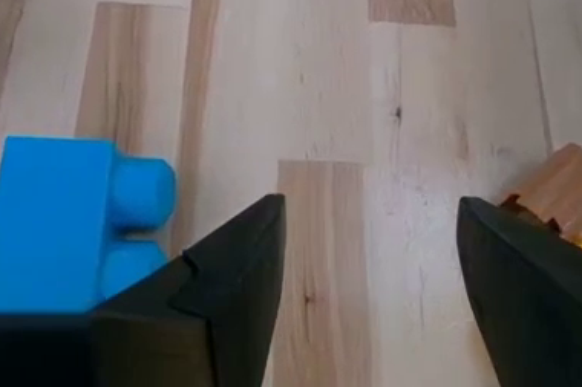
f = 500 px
Operator: Should a planner that only sees the left half of the picture be able to grasp the brown block located at [565, 191]?
[A] no [B] yes
Robot: A
Operator: If the chunky blue plastic block located at [83, 191] should be pushed toward the brown block located at [565, 191], do the fingers go on its right or left side in the camera image?
[A] left [B] right
Robot: A
Operator: Would pushing the chunky blue plastic block located at [83, 191] toward the gripper mean moving it rightward in the camera's view?
[A] yes [B] no
Robot: A
